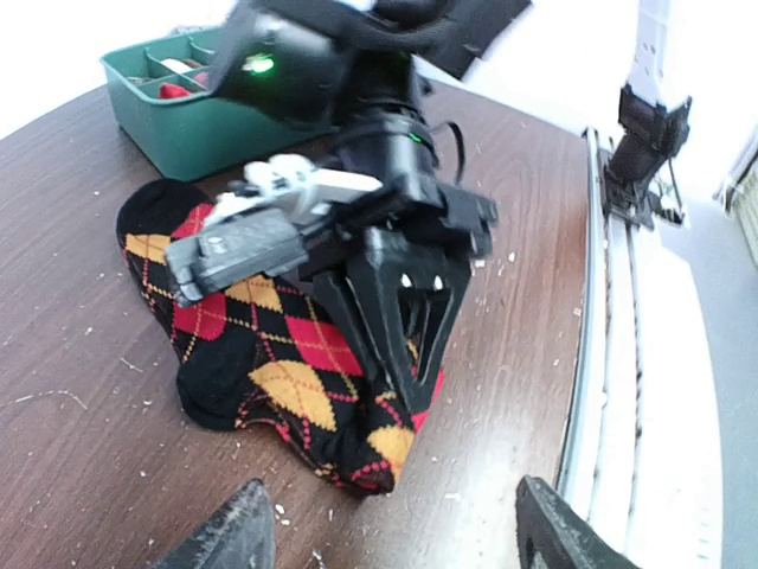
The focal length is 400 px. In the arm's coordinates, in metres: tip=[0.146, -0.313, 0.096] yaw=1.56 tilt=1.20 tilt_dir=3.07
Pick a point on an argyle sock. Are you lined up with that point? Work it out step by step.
Argyle sock: at (264, 356)
Spot straight below the gripper: (364, 544)
Gap right in the picture ≈ -0.056 m
Gap up in the picture ≈ 0.082 m
Picture right, in the arm's axes = (cos(yaw), sin(yaw)) = (cos(1.56), sin(1.56)) = (0.011, 1.000)
Picture up, in the arm's axes = (-sin(yaw), cos(yaw)) = (-1.000, 0.011)
Move = gap right × picture right + gap up × picture up = -0.056 × (0.011, 1.000) + 0.082 × (-1.000, 0.011) = (-0.083, -0.055) m
Goal = tip + move = (0.146, -0.313) + (-0.083, -0.055) = (0.063, -0.368) m
Length of the move = √((-0.083)² + (-0.055)²) = 0.100 m
Lined up (within 0.02 m)? 0.100 ≥ 0.02, so no
